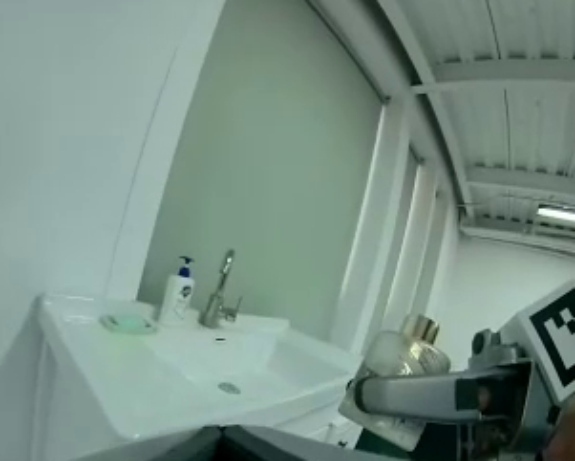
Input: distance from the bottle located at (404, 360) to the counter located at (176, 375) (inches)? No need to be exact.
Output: about 17 inches
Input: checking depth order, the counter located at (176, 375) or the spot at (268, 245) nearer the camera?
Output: the counter located at (176, 375)
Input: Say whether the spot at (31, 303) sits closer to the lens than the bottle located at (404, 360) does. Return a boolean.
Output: false
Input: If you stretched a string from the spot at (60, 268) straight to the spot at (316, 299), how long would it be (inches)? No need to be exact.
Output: about 59 inches
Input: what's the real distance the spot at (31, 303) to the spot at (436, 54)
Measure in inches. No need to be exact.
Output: about 118 inches
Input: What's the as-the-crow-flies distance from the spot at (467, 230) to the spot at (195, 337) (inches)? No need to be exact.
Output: about 197 inches
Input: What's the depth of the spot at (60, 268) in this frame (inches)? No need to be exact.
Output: about 22 inches
